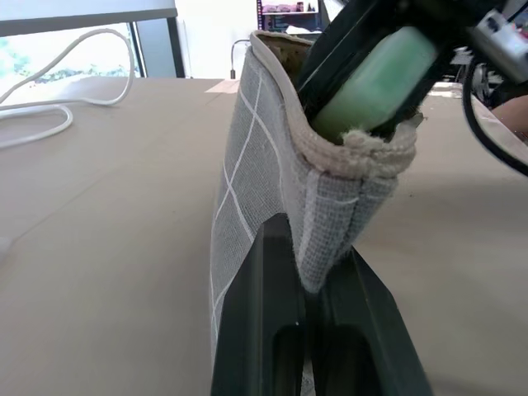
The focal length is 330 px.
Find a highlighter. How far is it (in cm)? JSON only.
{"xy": [375, 82], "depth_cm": 7.6}
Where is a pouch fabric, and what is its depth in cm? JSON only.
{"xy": [330, 214], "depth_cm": 5.8}
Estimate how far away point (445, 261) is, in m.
0.183
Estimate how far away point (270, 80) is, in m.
0.094
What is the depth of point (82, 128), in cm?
41.3
